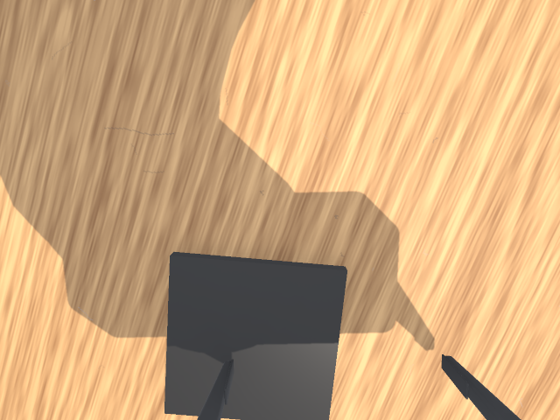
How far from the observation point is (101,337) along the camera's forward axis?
0.427ft

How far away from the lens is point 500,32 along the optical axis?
0.112 meters

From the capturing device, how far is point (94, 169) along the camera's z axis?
12.0cm

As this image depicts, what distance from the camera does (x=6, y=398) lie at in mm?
135

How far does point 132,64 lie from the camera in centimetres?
11.4

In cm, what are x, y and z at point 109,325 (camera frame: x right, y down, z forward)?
(-6.4, 4.3, 12.9)

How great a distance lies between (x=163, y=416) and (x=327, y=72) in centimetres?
14.2

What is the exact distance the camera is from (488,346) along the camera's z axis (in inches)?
5.11

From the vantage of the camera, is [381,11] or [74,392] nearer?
[381,11]

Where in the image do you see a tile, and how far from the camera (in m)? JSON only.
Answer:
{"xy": [255, 332], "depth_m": 0.125}

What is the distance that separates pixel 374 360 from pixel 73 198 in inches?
4.91

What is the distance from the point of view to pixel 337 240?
0.405ft

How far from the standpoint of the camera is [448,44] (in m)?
0.112

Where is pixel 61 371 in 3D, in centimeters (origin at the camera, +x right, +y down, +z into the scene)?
(-8.4, 6.2, 13.3)

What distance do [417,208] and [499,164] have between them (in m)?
0.031

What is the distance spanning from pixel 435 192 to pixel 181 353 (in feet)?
0.352
